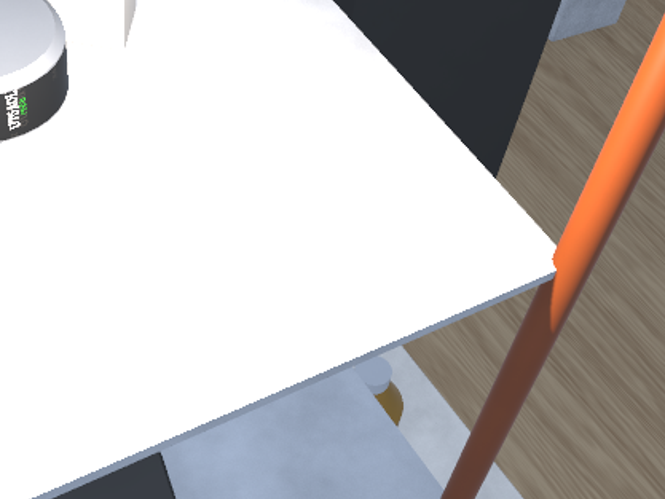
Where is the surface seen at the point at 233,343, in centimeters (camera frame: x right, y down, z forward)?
(-3.9, 3.7, 41.4)

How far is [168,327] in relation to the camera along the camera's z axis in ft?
1.359

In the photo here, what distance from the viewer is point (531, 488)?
68.34 inches

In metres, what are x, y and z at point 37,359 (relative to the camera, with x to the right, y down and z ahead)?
(-0.109, 0.041, 0.396)

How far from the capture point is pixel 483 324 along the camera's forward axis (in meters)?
1.971

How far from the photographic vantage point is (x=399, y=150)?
19.92 inches

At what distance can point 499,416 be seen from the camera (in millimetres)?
551

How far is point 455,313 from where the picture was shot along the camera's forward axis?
0.441m

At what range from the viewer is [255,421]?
664 mm

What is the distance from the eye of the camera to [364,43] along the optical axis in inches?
21.99

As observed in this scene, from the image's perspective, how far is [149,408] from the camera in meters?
0.388
